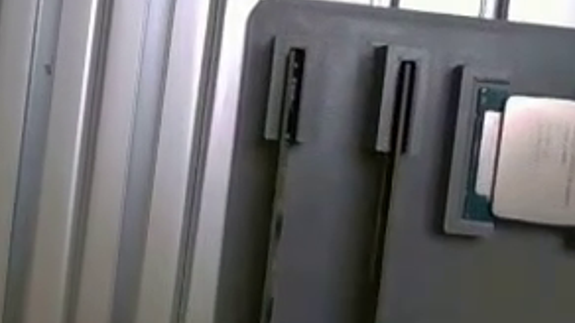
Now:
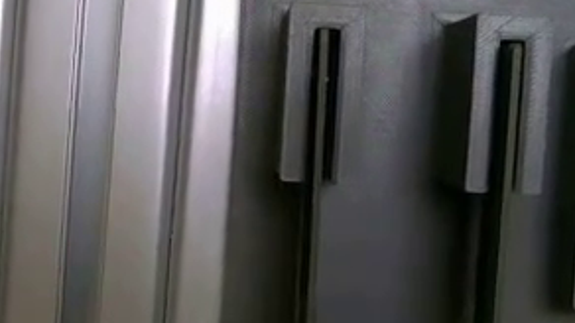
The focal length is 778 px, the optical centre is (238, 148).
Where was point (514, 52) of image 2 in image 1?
[407, 68]
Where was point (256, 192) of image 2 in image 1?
[251, 150]
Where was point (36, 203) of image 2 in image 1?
[110, 152]
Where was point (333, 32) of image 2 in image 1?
[299, 51]
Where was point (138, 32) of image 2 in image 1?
[180, 45]
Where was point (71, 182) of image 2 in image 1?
[133, 139]
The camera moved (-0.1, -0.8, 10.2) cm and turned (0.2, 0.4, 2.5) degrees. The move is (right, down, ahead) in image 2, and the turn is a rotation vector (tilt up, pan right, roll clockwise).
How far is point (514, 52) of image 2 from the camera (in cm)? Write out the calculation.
Match in image 1: (407, 68)
Lens distortion: small
Without the rotation = (407, 68) rotated by (-0.2, -0.4, -2.5) degrees = (398, 64)
Disparity in x = 398 - 514 = -116 px
Pixels from centre = 398 - 238 = 160 px
Depth = (focal length * move right - pixels from centre * move ahead) / disparity = (778 * (-0.1) - 160 * 10.2) / (-116) = (-77.8 - 1632) / (-116) = -1709.8 / (-116) = 14.7 cm
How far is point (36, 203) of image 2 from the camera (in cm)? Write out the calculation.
Match in image 1: (110, 152)
Lens distortion: small
Without the rotation = (110, 152) rotated by (-0.2, -0.4, -2.5) degrees = (105, 160)
Disparity in x = 105 - 36 = 69 px
Pixels from centre = 105 - 238 = -133 px
Depth = (focal length * move right - pixels from centre * move ahead) / disparity = (778 * (-0.1) - (-133) * 10.2) / 69 = (-77.8 - (-1356.6)) / 69 = 1278.8 / 69 = 18.5 cm
